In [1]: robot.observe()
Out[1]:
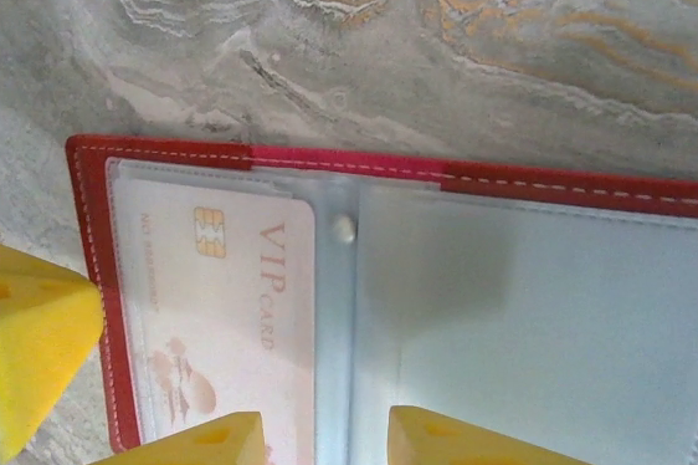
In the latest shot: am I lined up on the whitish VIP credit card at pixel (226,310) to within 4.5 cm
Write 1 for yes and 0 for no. 1
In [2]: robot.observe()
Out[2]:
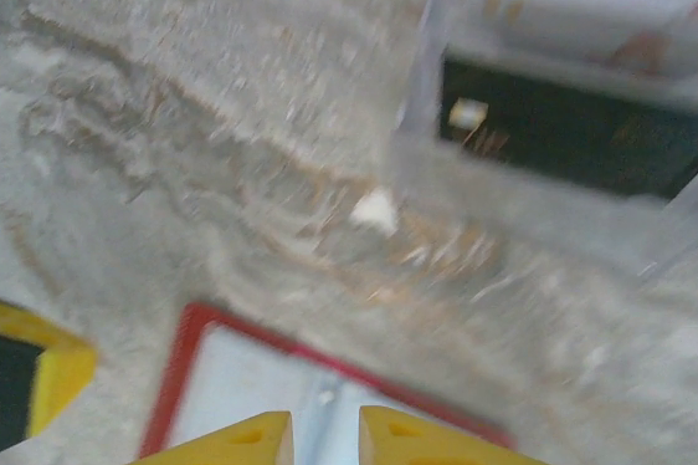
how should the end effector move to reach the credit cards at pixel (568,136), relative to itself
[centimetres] right 8; up 4; forward 9
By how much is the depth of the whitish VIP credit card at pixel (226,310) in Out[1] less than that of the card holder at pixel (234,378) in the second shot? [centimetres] 11
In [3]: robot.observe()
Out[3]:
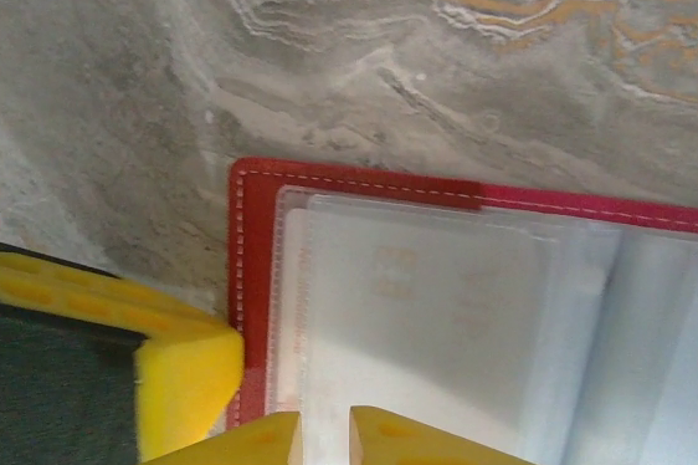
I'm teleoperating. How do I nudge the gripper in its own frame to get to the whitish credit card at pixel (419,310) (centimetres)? right 2; up 1; forward 2
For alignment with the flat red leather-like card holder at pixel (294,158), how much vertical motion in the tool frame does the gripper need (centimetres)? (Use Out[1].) up 4
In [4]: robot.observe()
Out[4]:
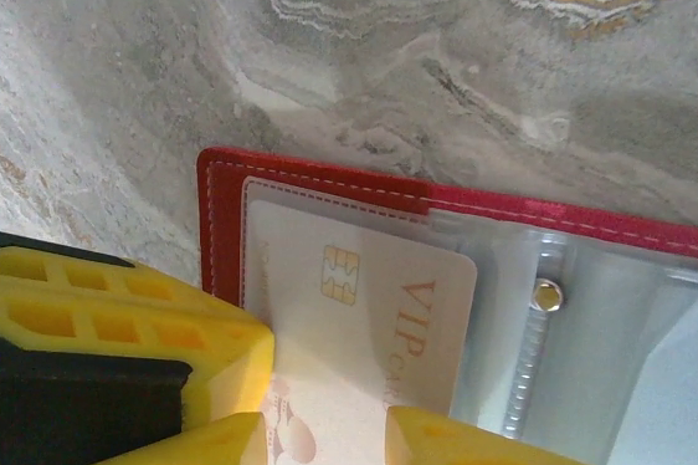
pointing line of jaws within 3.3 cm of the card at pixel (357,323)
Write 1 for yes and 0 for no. 1
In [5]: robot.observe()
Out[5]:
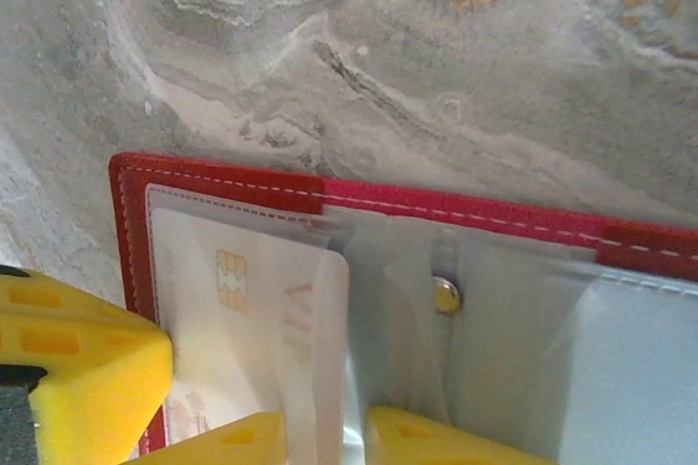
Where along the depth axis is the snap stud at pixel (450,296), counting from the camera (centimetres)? 8
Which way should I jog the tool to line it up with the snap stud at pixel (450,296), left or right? right
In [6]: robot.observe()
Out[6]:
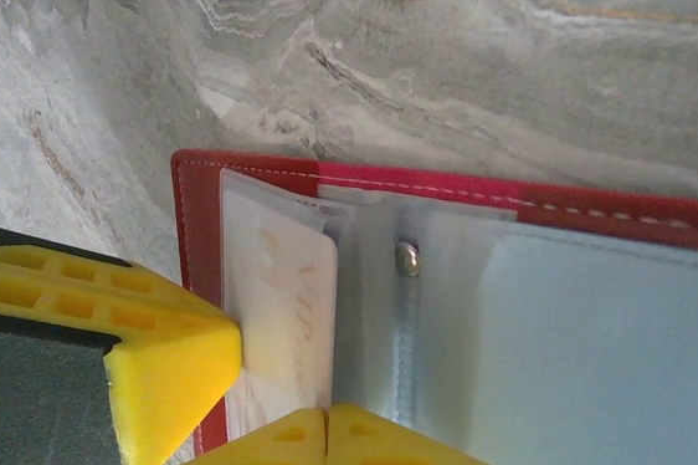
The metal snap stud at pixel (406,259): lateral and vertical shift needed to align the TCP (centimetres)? right 1; up 3
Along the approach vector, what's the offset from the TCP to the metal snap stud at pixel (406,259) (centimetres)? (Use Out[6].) 1
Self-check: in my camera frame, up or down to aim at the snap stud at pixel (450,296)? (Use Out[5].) up
